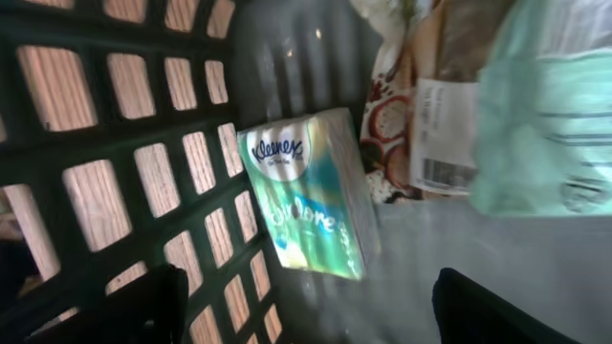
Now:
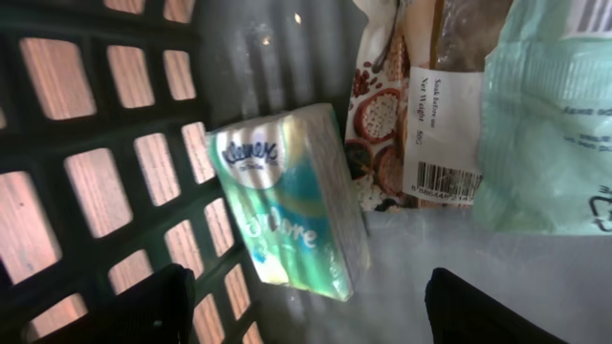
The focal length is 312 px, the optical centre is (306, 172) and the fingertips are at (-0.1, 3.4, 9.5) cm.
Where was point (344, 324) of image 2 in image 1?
[355, 308]
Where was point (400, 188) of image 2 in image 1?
[407, 182]
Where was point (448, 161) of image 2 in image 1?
[449, 157]
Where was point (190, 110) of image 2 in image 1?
[223, 113]
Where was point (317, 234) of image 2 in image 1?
[336, 220]
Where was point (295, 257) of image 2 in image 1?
[315, 241]
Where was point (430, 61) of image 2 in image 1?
[434, 73]
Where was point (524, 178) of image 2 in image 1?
[512, 170]
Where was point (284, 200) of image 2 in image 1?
[307, 190]
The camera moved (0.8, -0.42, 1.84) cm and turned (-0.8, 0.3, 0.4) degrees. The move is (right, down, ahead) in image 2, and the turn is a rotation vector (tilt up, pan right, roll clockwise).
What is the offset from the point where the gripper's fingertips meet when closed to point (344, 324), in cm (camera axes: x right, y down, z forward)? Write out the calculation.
In image 1: (355, 308)
Lens distortion: small
Corrected for the turn = (355, 308) rotated by (0.8, -0.3, -0.4) degrees = (354, 302)
Shift in y = 302 - 324 = -22 px
Pixels from centre = 302 - 172 = 130 px
Depth = (focal length * move down - pixels from centre * move ahead) / shift = (312 * (-0.42) - 130 * 1.84) / (-22) = (-131.04 - 239.2) / (-22) = -370.24 / (-22) = 16.8 cm
Right of the camera = (x - centre x) * depth / focal length = (344 - 306) * 16.8 / 312 = 2.0 cm
Down from the camera = (y - centre y) * depth / focal length = (324 - 172) * 16.8 / 312 = 8.2 cm
From the fingertips = (right, down, depth) - fingertips = (2.0, 8.2, 16.8) - (-0.1, 3.4, 9.5) = (2.1, 4.8, 7.3) cm
Between the fingers? no
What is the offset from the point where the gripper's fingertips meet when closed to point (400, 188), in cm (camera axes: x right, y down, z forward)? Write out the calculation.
In image 1: (407, 182)
Lens distortion: small
Corrected for the turn = (407, 182) rotated by (0.8, -0.3, -0.4) degrees = (405, 177)
Shift in y = 177 - 188 = -11 px
Pixels from centre = 177 - 172 = 5 px
Depth = (focal length * move down - pixels from centre * move ahead) / shift = (312 * (-0.42) - 5 * 1.84) / (-11) = (-131.04 - 9.2) / (-11) = -140.24 / (-11) = 12.7 cm
Right of the camera = (x - centre x) * depth / focal length = (400 - 306) * 12.7 / 312 = 3.8 cm
Down from the camera = (y - centre y) * depth / focal length = (188 - 172) * 12.7 / 312 = 0.7 cm
From the fingertips = (right, down, depth) - fingertips = (3.8, 0.7, 12.7) - (-0.1, 3.4, 9.5) = (3.9, -2.7, 3.2) cm
Between the fingers? no
